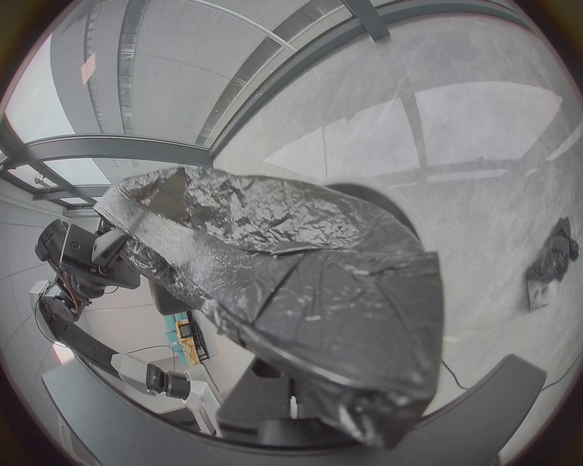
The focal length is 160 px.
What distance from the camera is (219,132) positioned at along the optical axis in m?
1.02

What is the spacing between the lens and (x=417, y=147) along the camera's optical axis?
27.3cm

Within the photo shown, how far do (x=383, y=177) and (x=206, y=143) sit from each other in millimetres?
1394

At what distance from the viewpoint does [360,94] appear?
1.147ft

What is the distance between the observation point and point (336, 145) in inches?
16.87

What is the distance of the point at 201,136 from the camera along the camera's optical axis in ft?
3.38

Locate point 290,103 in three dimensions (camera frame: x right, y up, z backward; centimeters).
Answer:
(-0.3, 56.2, -56.1)

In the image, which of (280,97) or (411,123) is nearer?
(411,123)

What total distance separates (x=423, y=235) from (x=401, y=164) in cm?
29.2

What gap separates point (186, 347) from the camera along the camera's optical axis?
2.07 m

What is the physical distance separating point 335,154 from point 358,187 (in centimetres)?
33.3

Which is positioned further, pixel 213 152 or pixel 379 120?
pixel 213 152

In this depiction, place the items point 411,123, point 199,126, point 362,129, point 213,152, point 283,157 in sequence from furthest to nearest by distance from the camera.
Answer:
point 213,152
point 199,126
point 283,157
point 362,129
point 411,123

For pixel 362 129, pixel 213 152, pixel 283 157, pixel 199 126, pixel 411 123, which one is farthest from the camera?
pixel 213 152

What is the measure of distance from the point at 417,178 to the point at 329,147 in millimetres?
275

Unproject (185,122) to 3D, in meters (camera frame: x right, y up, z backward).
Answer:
(-0.728, 0.765, -0.813)

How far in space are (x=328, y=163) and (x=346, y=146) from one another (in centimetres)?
7.4

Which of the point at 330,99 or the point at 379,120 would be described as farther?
the point at 330,99

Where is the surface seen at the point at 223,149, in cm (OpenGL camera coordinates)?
(-53.1, 65.7, -109.1)

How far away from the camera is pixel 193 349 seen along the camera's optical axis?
7.067ft

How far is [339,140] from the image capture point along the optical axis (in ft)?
1.38

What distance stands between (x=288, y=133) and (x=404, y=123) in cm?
43.3

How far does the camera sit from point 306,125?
50.5 centimetres
